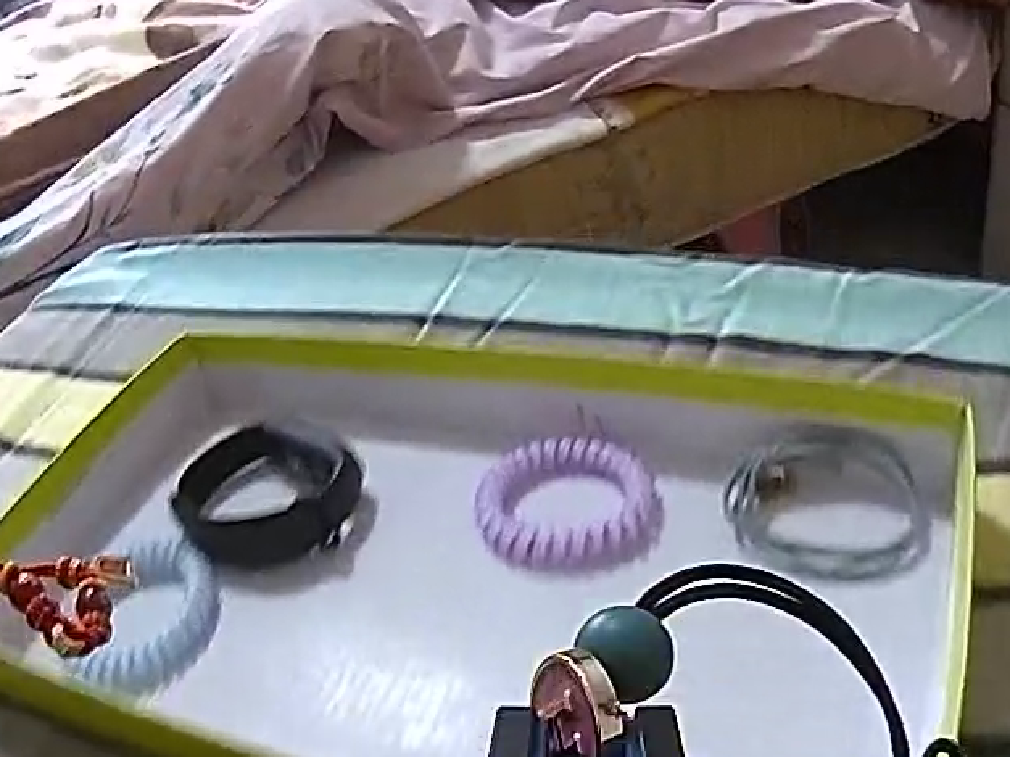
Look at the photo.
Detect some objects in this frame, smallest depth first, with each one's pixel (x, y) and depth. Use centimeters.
- light blue coil bracelet: [144, 654]; 26.7 cm
- purple coil hair tie: [630, 529]; 28.1 cm
- black wristband: [327, 479]; 30.8 cm

